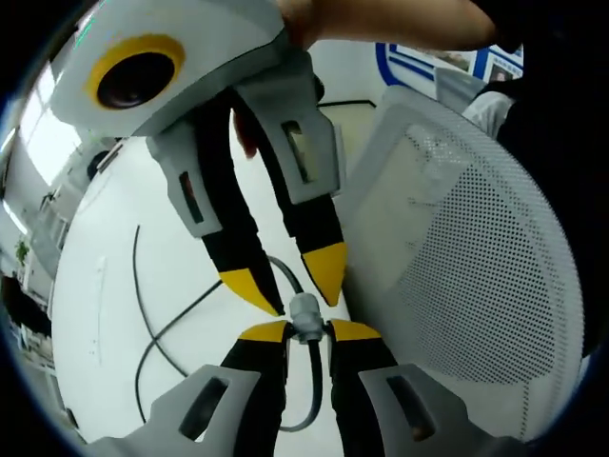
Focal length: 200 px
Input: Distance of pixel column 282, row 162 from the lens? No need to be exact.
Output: 73 millimetres.
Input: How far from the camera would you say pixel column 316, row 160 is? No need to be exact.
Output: 72 millimetres.
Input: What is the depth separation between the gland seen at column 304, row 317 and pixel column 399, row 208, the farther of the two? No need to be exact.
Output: 98 millimetres.
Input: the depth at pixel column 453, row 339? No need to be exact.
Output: 131 millimetres.
